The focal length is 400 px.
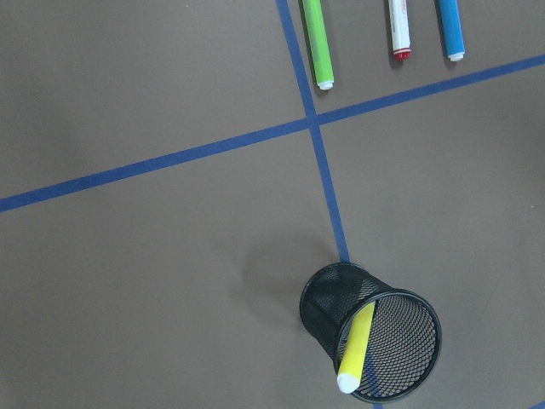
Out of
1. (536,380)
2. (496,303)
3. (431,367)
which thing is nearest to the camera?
(431,367)

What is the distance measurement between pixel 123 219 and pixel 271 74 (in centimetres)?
17.0

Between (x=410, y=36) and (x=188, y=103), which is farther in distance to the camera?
(x=410, y=36)

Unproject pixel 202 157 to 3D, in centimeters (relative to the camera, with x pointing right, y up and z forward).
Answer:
(-5.8, 4.0, 32.7)

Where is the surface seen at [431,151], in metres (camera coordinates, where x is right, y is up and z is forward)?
(0.152, 0.052, 0.377)

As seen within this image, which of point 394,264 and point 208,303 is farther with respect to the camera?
point 394,264

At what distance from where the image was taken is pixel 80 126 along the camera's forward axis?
30.3 cm

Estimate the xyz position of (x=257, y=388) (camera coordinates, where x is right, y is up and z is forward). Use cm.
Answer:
(-1.4, -17.0, 37.0)

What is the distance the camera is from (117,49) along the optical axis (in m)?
0.301

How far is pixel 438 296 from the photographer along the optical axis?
40.3 centimetres

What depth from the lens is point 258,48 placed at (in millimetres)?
326

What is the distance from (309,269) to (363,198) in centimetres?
8.3

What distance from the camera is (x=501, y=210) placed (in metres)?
0.406

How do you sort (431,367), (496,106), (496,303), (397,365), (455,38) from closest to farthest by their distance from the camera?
(431,367), (397,365), (455,38), (496,106), (496,303)

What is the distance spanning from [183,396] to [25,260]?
17.7cm

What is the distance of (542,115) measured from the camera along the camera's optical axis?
40.3 centimetres

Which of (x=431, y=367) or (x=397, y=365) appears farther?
(x=397, y=365)

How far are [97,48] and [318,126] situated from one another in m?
0.186

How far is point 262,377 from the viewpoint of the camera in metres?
0.369

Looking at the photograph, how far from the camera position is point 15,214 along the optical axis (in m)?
0.301

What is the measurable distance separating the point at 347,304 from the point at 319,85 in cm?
18.4

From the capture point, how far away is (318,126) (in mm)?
347

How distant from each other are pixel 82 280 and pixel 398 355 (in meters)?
0.265
